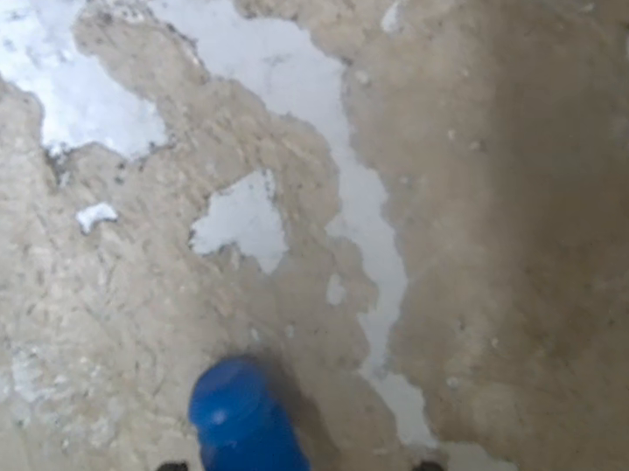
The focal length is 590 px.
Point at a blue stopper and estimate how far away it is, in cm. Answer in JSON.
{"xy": [256, 463], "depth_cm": 9.3}
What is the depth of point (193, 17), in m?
0.089
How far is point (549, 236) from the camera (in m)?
0.100
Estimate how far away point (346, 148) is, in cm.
9.5
